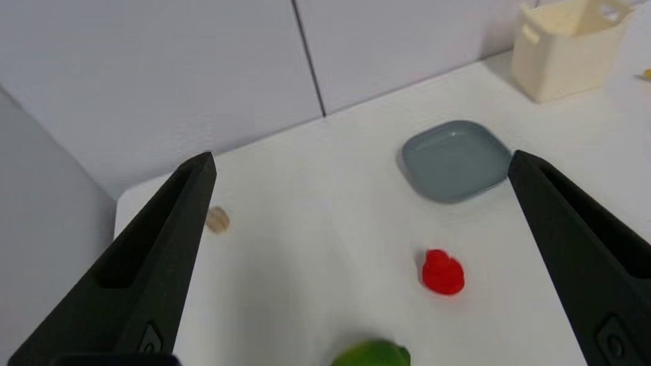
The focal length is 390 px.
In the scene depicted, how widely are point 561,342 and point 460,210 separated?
18.3 centimetres

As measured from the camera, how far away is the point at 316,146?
25.10 inches

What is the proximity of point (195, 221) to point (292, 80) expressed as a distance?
548 millimetres

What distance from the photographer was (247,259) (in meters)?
0.53

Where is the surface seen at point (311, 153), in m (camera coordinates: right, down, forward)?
(-0.022, -0.048, 0.629)

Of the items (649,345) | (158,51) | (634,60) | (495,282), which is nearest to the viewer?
(649,345)

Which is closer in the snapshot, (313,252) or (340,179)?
(313,252)

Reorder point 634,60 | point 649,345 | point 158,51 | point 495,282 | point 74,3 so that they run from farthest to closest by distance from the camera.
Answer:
point 634,60
point 158,51
point 74,3
point 495,282
point 649,345

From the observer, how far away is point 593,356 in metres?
0.08

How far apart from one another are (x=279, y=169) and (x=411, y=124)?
0.727ft

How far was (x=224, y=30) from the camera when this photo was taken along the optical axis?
540 millimetres

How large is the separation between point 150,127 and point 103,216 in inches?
6.44

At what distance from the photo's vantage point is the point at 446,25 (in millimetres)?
626

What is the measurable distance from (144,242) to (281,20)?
1.720 ft

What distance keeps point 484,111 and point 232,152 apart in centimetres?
42.1

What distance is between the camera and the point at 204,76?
0.58 meters

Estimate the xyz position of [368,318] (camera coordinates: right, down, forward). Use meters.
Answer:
(0.049, 0.152, 0.436)

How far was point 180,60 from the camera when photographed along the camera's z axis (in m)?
0.55

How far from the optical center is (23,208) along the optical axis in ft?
1.51

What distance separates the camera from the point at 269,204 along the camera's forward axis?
1.900ft

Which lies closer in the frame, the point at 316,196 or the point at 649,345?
the point at 649,345

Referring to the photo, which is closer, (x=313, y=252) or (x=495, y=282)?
(x=495, y=282)

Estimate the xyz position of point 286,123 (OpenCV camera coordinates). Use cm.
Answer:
(-6.7, -10.3, 68.1)
